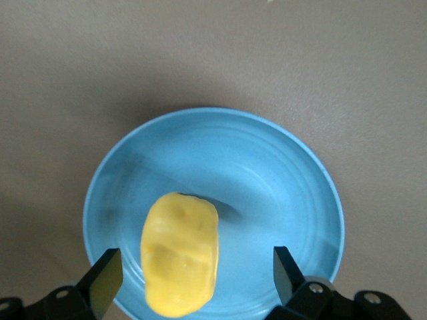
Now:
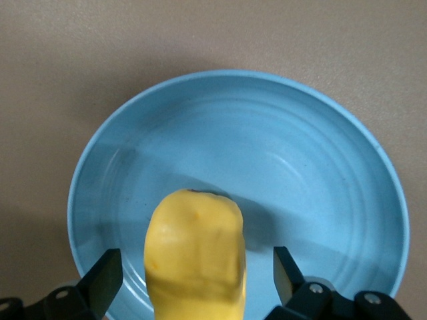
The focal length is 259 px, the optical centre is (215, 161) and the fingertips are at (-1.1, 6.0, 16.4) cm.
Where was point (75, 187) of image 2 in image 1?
[92, 191]
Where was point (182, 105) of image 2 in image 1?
[181, 129]
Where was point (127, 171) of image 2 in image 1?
[133, 177]
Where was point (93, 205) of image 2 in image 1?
[105, 204]
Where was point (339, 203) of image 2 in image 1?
[298, 210]
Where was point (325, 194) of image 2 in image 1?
[288, 202]
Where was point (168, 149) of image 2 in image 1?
[167, 161]
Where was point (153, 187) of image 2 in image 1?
[153, 190]
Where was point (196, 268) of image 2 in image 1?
[181, 250]
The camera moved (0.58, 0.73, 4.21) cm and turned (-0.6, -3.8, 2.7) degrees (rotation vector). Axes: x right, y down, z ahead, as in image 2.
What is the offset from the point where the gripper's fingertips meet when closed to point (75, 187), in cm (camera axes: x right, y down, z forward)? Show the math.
Match in image 1: (92, 191)
Lens distortion: small
Without the rotation = (92, 191) rotated by (0.6, 3.8, -2.7) degrees = (114, 193)
Disparity in x = 114 - 75 = 39 px
Pixels from centre = 114 - 215 = -101 px
Depth = (focal length · move right - pixels from centre · move ahead) / disparity = (259 · 0.58 - (-101) · 4.21) / 39 = (150.22 - (-425.21)) / 39 = 575.43 / 39 = 14.8 cm
Right of the camera = (x - centre x) · depth / focal length = (75 - 215) · 14.8 / 259 = -8.0 cm
Down from the camera = (y - centre y) · depth / focal length = (187 - 161) · 14.8 / 259 = 1.5 cm
From the fingertips = (right, down, depth) - fingertips = (-8.0, 1.5, 14.8) - (-1.1, 6.0, 16.4) = (-6.9, -4.5, -1.6) cm
If I closed now, would that point be between the fingertips? no
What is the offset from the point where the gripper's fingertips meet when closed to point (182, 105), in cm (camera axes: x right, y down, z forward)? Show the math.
Match in image 1: (181, 129)
Lens distortion: small
Without the rotation = (181, 129) rotated by (0.6, 3.8, -2.7) degrees = (197, 128)
Disparity in y = 128 - 105 = 23 px
Pixels from centre = 128 - 161 = -33 px
Depth = (focal length · move down - pixels from centre · move ahead) / disparity = (259 · 0.73 - (-33) · 4.21) / 23 = (189.07 - (-138.93)) / 23 = 328 / 23 = 14.3 cm
Right of the camera = (x - centre x) · depth / focal length = (182 - 215) · 14.3 / 259 = -1.8 cm
Down from the camera = (y - centre y) · depth / focal length = (105 - 161) · 14.3 / 259 = -3.1 cm
From the fingertips = (right, down, depth) - fingertips = (-1.8, -3.1, 14.3) - (-1.1, 6.0, 16.4) = (-0.7, -9.1, -2.1) cm
If I closed now, would that point be between the fingertips? no
